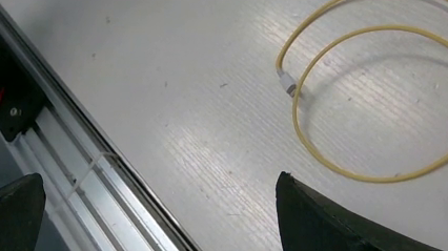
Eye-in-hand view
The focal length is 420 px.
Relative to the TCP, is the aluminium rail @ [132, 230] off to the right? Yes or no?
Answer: No
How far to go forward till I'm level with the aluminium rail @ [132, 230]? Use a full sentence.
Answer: Along where the gripper points, the separation between its tips and the aluminium rail @ [132, 230] is 3.3in.
